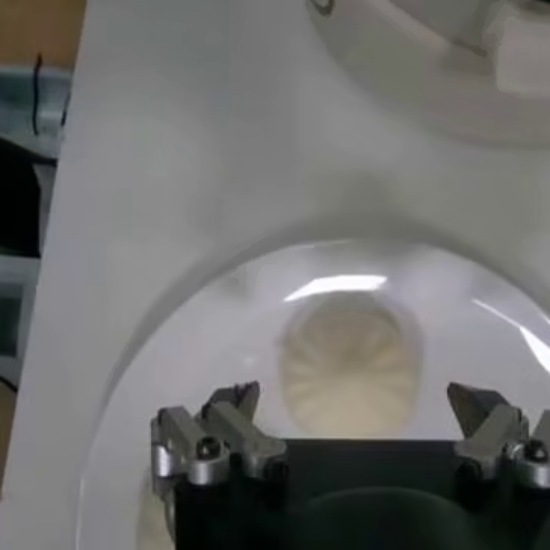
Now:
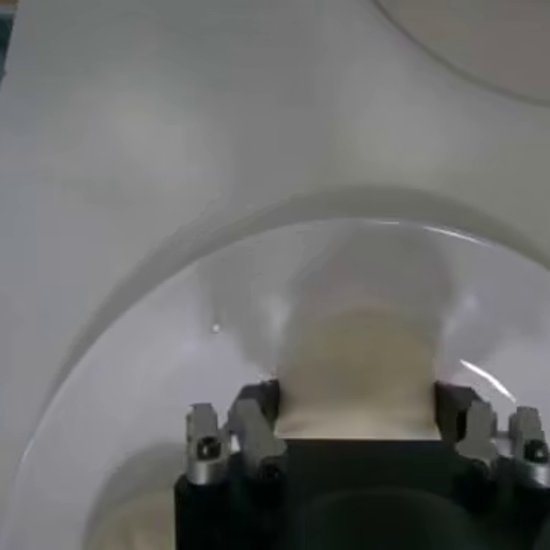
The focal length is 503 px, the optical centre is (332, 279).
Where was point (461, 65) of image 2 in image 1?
[422, 118]
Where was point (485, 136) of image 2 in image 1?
[443, 172]
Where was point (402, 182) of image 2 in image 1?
[381, 209]
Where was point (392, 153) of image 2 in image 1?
[372, 188]
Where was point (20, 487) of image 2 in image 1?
[98, 454]
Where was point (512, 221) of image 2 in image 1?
[468, 236]
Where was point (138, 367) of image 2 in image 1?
[184, 360]
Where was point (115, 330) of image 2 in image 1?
[166, 331]
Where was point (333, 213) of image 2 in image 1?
[328, 236]
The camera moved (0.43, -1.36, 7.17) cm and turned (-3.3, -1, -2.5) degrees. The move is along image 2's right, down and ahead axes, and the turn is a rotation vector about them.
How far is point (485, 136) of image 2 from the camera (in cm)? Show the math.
In image 1: (443, 172)
Lens distortion: small
With the camera's turn undone = (443, 172) rotated by (3.3, 1, 2.5) degrees = (459, 146)
Parallax in x = 459 − 485 = -26 px
Pixels from centre = 459 − 332 = 127 px
Depth = (focal length × move right − pixels from centre × move ahead) / parallax = (503 × 0.43 − 127 × 7.17) / (-26) = (216.29 − 910.59) / (-26) = -694.3 / (-26) = 26.7 cm
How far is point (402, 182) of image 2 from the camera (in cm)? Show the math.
In image 1: (381, 209)
Lens distortion: small
With the camera's turn undone = (381, 209) rotated by (3.3, 1, 2.5) degrees = (394, 181)
Parallax in x = 394 − 402 = -8 px, too small to triangulate
Estimated depth ≈ 26.2 cm
